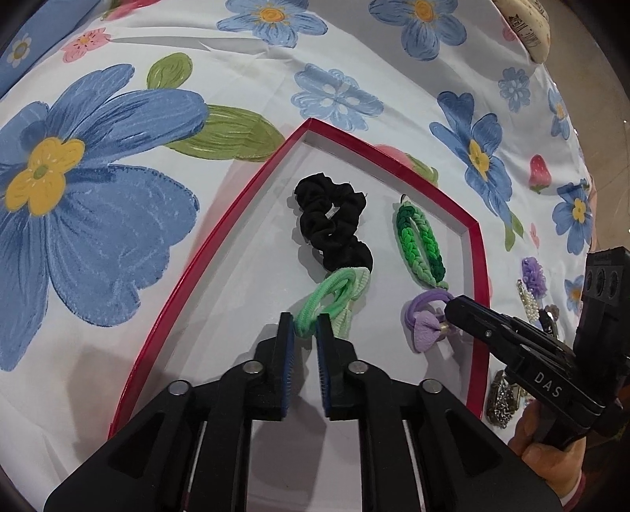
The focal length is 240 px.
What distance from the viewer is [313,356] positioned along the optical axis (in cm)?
13.2

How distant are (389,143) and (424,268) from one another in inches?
5.97

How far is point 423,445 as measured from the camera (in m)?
0.05

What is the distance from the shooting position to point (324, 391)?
7.5 centimetres

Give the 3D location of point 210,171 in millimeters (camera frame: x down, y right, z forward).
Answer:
(-60, -64, 150)

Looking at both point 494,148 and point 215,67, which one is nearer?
point 215,67

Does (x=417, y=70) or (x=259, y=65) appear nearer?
(x=259, y=65)

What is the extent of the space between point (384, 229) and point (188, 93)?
8.52 inches

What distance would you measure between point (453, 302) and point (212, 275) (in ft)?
0.52

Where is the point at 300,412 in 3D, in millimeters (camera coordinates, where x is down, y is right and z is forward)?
(84, -2, 115)

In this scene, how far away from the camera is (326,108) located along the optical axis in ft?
0.78

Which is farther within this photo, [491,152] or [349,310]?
[491,152]

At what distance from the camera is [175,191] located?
0.441ft

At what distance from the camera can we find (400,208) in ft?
0.67

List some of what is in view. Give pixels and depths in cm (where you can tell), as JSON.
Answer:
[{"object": "braided green band", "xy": [419, 244]}, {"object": "bow", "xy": [427, 315], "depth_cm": 15.8}, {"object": "light green hair tie", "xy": [335, 292]}, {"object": "purple flower clip", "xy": [534, 276]}, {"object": "pearl clip", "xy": [526, 301]}, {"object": "black scrunchie", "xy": [335, 229], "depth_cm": 15.6}]

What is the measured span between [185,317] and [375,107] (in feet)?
0.98

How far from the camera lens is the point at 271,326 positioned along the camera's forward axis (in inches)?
5.17

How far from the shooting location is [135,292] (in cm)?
10.6
